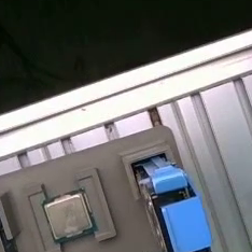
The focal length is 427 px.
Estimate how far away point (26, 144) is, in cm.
36.9
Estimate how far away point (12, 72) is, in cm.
119.2
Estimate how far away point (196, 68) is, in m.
0.38
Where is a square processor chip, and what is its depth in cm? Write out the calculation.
Pixel: (67, 219)
Opposite edges: (62, 195), (76, 236)
Span in pixels = √((76 − 62)² + (236 − 195)²) = 43 px
True span ≈ 3.6 cm
Depth = focal length × true span / span in pixels = 427 × 3.6 / 43 = 35.7 cm
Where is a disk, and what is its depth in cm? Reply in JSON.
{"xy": [184, 219], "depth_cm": 21.3}
